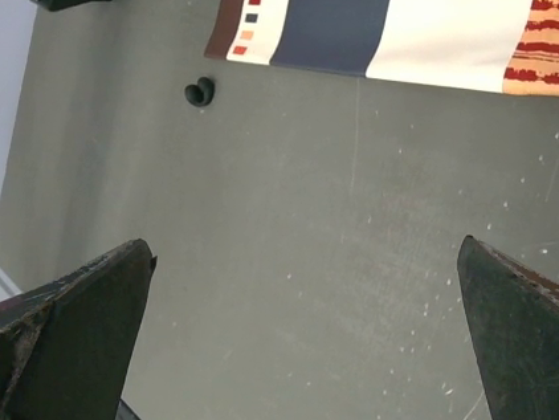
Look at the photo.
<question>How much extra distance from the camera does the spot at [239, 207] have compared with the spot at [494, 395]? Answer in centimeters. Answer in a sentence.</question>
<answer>The depth offset of the spot at [239, 207] relative to the spot at [494, 395] is 29.1 centimeters.</answer>
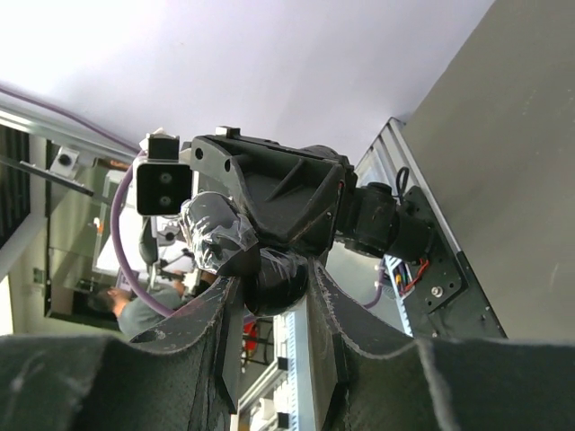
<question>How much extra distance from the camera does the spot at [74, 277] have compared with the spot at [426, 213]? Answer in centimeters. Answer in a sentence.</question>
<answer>The depth offset of the spot at [74, 277] relative to the spot at [426, 213] is 372.9 centimeters.</answer>
